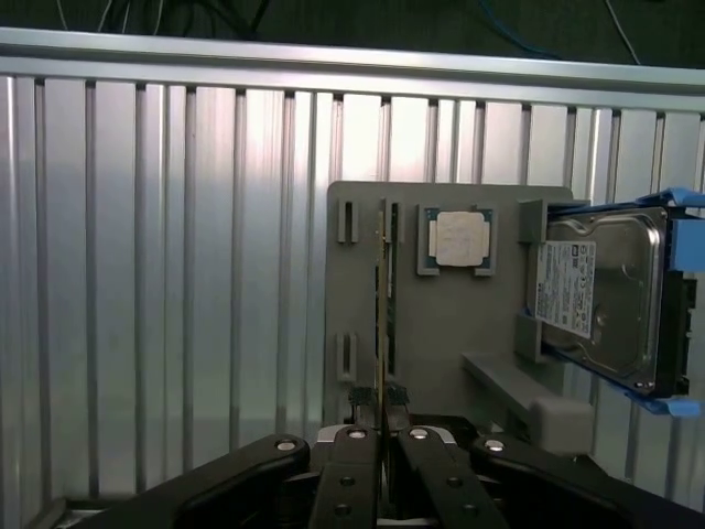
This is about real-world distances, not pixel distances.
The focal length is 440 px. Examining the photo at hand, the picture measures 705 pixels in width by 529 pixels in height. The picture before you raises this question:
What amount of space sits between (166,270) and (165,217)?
1.73 inches

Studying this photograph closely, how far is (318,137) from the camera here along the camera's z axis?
36.0 centimetres

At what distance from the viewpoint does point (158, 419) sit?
0.37 meters

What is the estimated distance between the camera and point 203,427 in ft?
1.21

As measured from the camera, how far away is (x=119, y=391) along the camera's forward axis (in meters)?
0.36

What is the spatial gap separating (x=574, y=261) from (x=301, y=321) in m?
0.21

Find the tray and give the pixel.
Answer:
(441, 332)

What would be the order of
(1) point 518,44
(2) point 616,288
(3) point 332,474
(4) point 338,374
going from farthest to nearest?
(1) point 518,44 → (4) point 338,374 → (2) point 616,288 → (3) point 332,474

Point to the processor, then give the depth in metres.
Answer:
(461, 237), 0.347 metres

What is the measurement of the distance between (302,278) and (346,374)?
0.285ft

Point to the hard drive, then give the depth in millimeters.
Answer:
(600, 298), 261 millimeters

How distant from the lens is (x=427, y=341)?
1.198ft

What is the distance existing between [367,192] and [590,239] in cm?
16.8

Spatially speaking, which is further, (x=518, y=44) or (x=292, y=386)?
(x=518, y=44)

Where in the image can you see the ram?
(380, 298)

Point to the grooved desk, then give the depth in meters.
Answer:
[165, 276], 0.360 meters

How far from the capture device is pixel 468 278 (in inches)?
14.27

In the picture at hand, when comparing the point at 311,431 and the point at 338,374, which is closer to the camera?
the point at 338,374

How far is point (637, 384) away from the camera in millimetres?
234

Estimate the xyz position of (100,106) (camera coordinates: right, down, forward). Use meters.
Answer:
(-0.204, -0.133, 0.349)

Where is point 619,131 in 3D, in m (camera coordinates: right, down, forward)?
(0.234, -0.120, 0.374)

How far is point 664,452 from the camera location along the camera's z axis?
1.289 feet
